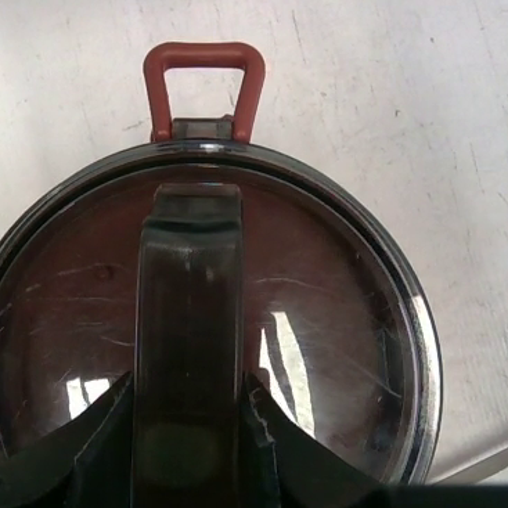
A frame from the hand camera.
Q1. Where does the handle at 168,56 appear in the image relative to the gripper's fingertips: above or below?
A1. In the image, the handle at 168,56 is above the gripper's fingertips.

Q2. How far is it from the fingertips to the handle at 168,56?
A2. About 103 mm straight-line.

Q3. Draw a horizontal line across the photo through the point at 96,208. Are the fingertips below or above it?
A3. The fingertips appear below the point at 96,208 in the photo.

